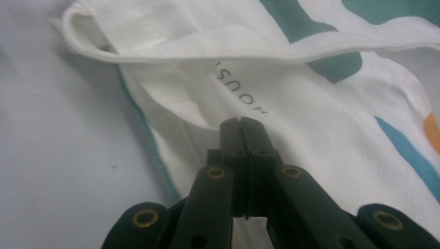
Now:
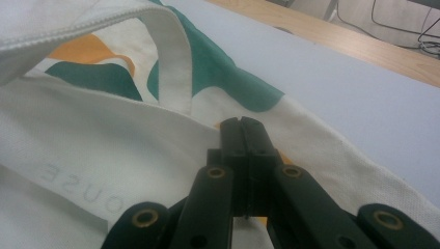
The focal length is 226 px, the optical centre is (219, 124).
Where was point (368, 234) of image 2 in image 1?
on the gripper
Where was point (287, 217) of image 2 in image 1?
on the gripper
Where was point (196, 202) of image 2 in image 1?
on the gripper
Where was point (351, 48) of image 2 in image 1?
out of view
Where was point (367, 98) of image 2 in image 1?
out of view
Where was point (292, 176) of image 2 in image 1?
on the gripper
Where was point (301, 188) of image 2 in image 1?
on the gripper
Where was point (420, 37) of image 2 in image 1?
out of view
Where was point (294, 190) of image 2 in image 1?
on the gripper
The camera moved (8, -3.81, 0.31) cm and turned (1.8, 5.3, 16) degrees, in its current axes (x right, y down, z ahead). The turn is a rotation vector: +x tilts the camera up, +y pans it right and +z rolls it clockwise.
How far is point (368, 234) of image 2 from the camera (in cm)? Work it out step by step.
In image 1: it moves with the camera, so can't triangulate
Depth by eye ≈ 5.3 cm
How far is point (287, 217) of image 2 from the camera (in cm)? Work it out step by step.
In image 1: it moves with the camera, so can't triangulate
Depth by eye ≈ 6.1 cm
